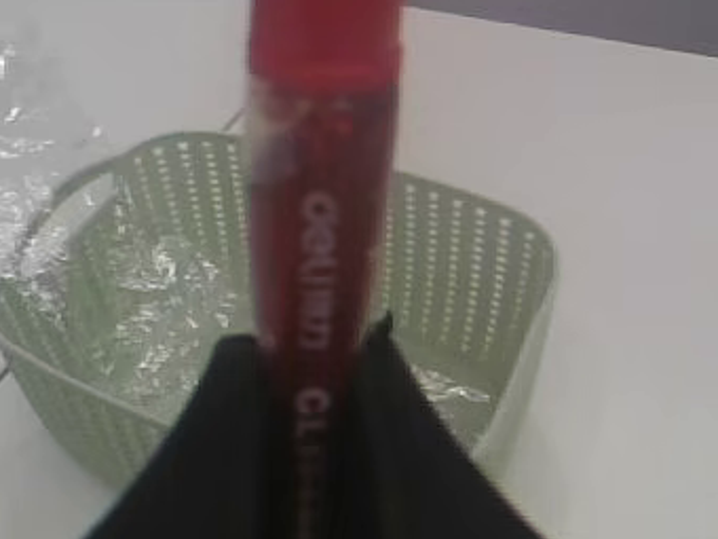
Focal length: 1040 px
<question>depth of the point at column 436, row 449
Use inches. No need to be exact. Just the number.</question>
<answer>4</answer>
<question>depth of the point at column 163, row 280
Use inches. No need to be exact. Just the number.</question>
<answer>18</answer>
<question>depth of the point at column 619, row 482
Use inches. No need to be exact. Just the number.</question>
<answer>18</answer>
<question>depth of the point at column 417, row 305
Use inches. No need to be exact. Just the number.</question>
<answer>19</answer>
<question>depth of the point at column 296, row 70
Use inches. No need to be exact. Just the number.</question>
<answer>3</answer>
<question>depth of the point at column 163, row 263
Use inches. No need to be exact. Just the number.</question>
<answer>18</answer>
